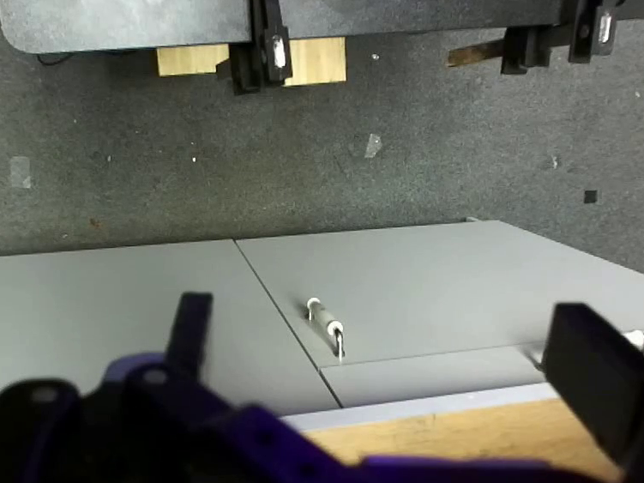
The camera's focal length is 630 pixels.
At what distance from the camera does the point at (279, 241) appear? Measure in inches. about 49.0 inches
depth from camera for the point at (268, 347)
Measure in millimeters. about 732 millimeters
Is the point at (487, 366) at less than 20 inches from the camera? no
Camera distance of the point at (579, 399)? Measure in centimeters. about 14.9 centimeters
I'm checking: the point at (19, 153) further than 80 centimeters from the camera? yes
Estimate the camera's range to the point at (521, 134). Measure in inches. about 61.4 inches
